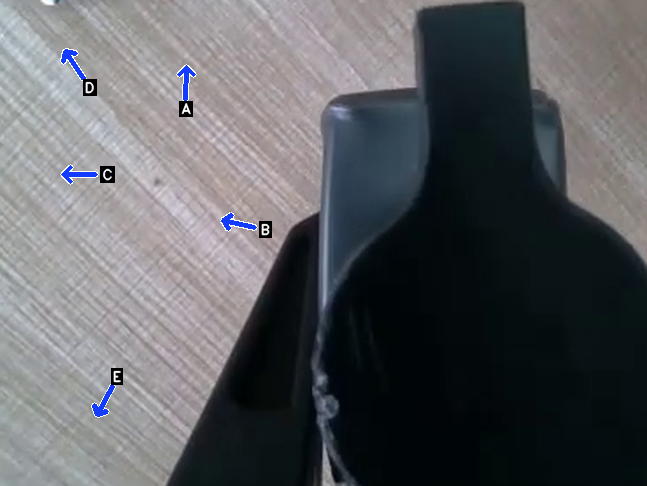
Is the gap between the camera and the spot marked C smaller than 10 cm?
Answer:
No.
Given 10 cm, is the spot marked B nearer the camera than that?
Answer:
No.
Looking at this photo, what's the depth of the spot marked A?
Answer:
21.6 cm.
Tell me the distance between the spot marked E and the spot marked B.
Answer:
8.9 cm.
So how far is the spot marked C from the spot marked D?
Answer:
4.3 cm.
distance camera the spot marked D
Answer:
21.3 cm.
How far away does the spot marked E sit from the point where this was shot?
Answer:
22.4 cm.
